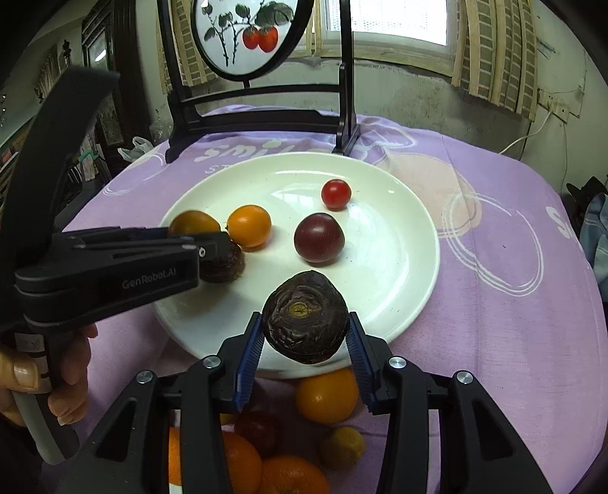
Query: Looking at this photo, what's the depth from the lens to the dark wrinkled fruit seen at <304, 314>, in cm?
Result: Roughly 10.9 centimeters.
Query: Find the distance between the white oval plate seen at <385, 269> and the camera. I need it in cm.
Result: Approximately 18.4 centimeters.
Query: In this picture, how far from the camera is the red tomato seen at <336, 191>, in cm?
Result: It's 22.3 centimeters away.
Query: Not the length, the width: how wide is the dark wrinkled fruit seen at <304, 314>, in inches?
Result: roughly 1.7 inches
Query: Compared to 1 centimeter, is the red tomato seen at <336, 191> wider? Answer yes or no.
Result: yes
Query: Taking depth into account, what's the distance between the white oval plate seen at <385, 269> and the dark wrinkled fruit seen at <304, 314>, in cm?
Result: The distance is about 10.1 centimeters.
